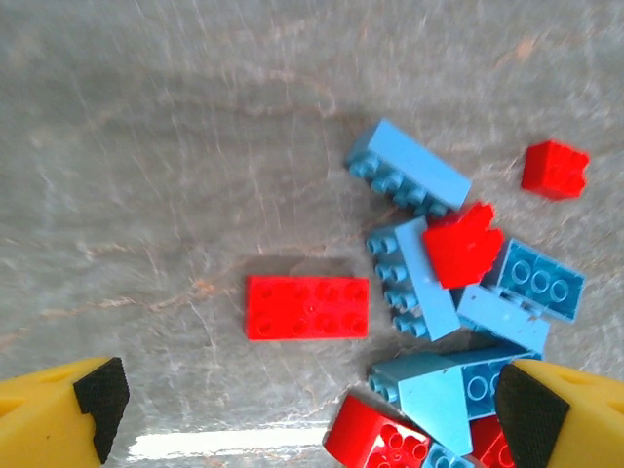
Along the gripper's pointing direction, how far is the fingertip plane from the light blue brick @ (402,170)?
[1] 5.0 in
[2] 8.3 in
[1] 5.0 in
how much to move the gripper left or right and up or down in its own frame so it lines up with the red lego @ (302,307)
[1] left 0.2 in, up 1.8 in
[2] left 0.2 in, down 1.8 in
[2] left 0.2 in, down 1.8 in
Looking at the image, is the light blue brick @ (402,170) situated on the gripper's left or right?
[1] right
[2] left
[1] right
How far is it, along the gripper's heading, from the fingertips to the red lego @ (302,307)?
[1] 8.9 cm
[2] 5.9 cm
[1] 8.9 cm
